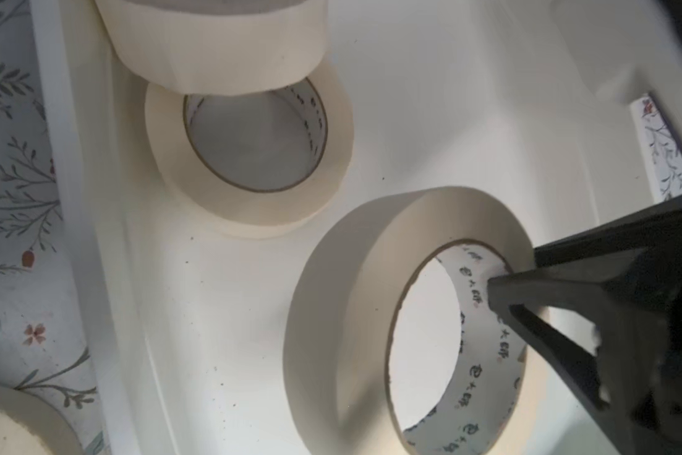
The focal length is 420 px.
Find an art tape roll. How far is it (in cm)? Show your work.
Location: (177, 4)
Endpoints: (98, 6), (326, 6)
Apparent size = 326 - 98 = 228 px
Physical size ≈ 10.4 cm
Distance from the camera = focal length · physical size / apparent size = 420 · 10.4 / 228 = 19.2 cm
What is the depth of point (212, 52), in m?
0.192
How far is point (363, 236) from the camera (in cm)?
13.8
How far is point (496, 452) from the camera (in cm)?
17.0
